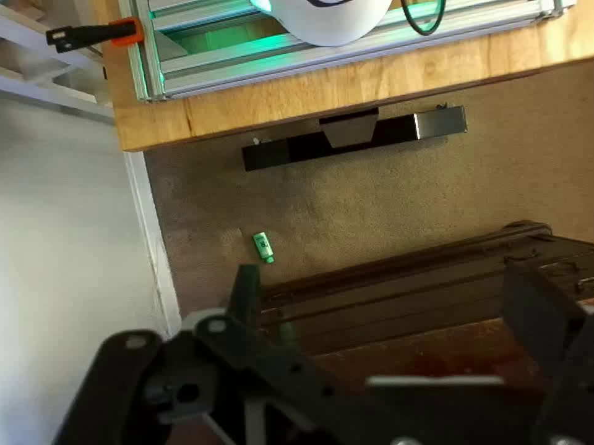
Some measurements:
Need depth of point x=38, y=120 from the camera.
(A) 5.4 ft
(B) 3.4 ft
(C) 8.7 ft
(B)
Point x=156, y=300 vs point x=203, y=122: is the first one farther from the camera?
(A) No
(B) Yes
(B)
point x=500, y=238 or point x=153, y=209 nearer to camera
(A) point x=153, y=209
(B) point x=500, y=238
(B)
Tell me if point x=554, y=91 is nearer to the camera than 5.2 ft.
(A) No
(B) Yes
(B)
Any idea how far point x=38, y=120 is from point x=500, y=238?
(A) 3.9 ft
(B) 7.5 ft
(A)
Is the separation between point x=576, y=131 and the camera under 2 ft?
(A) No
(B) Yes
(A)
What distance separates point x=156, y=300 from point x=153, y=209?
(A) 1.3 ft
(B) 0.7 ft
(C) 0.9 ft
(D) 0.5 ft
(C)
